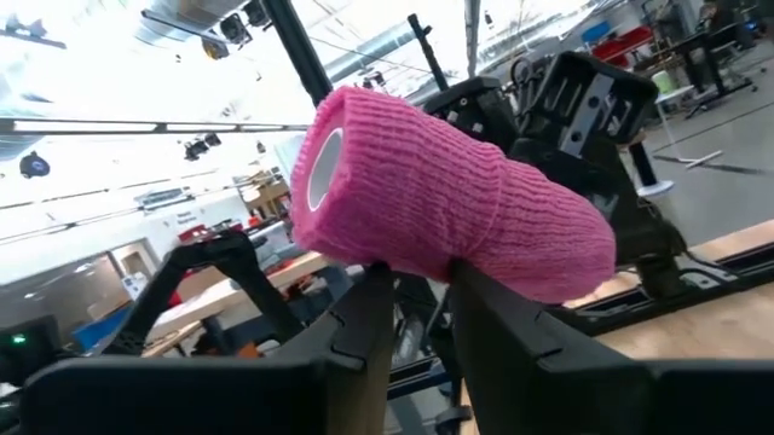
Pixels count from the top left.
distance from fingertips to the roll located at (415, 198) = 2.6 centimetres
